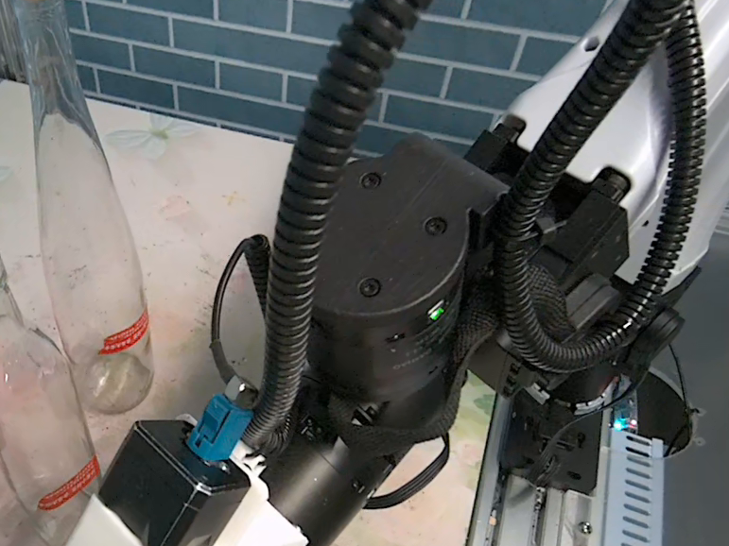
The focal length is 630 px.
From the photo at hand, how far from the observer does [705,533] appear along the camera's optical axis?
0.536 metres

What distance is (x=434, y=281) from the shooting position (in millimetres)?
195

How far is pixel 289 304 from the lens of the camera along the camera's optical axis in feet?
0.439

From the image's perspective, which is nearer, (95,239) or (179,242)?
(95,239)

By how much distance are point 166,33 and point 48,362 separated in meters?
0.609

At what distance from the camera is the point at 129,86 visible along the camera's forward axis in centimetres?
88.0

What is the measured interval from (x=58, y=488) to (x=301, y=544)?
23.1cm

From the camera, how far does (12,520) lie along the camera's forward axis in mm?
431

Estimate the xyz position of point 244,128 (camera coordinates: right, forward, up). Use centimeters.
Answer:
(-16.9, 89.2, 17.7)

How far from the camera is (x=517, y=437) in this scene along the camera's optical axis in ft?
1.813

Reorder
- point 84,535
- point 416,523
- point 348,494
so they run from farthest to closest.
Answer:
1. point 416,523
2. point 348,494
3. point 84,535

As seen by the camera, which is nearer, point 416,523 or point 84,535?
point 84,535

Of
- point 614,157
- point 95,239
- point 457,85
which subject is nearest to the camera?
point 614,157

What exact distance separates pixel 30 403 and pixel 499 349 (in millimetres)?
243

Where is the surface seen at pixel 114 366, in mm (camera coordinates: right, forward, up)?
(-200, 479, -70)

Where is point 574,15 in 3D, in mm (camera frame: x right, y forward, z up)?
(184, 744, 221)

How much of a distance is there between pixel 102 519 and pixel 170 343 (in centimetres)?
42.5

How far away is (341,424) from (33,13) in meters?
0.266

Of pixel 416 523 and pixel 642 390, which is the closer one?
pixel 416 523

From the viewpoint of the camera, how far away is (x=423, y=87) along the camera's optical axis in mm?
817

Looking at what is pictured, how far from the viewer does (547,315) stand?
0.789 feet

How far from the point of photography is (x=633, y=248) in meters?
0.293

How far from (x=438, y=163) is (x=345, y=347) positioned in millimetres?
60
